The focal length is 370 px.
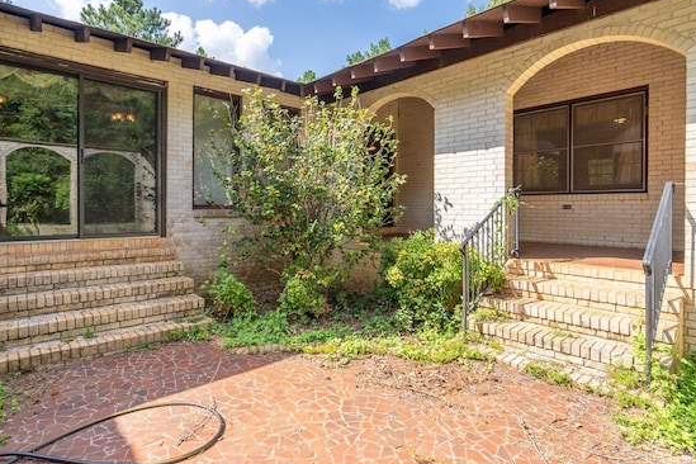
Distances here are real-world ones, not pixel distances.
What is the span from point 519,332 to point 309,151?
347 cm

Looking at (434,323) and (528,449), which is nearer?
(528,449)

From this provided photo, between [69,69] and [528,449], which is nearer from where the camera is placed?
[528,449]

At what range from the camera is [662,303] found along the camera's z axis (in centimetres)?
382

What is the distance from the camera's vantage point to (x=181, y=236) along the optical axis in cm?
621

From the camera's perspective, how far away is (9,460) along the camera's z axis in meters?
2.45

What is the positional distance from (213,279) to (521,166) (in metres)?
6.11

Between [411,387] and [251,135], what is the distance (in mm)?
4050

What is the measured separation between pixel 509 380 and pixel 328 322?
246cm

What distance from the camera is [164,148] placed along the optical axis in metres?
5.95

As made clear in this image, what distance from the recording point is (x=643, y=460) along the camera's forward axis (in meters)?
2.53

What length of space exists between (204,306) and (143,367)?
1.75 metres

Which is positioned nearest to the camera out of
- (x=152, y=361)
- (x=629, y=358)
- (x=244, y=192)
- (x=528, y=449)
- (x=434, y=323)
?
(x=528, y=449)

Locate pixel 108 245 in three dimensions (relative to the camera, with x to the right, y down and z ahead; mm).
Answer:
(-3552, 191, 5414)

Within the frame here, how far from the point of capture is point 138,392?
336 cm

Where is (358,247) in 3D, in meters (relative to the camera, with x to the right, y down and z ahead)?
(0.16, 0.27, 6.57)

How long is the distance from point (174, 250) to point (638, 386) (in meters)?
6.10

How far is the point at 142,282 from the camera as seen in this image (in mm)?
5266

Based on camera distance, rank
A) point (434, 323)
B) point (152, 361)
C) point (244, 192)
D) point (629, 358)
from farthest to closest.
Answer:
point (244, 192)
point (434, 323)
point (152, 361)
point (629, 358)

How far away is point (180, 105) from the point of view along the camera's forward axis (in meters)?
6.10

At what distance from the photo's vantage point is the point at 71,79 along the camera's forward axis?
5137 mm

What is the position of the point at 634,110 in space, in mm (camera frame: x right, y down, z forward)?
(4477, -1909, 5963)
